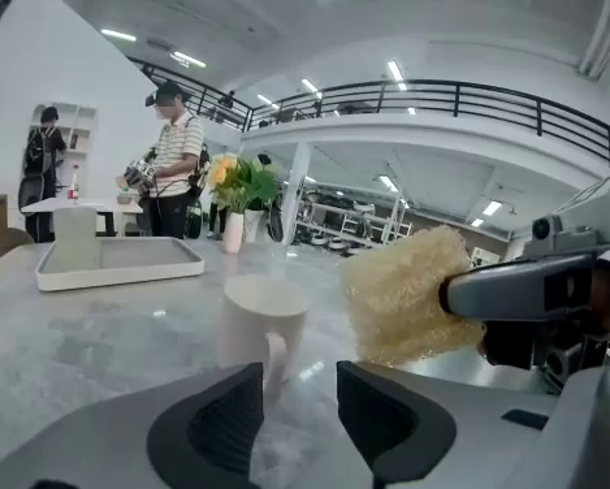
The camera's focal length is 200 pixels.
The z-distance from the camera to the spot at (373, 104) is 3354 millimetres.
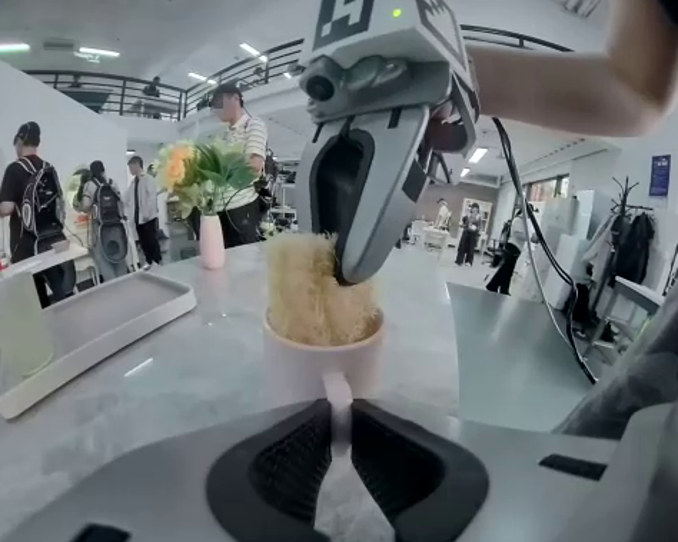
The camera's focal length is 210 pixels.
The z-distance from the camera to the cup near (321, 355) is 113 millimetres.
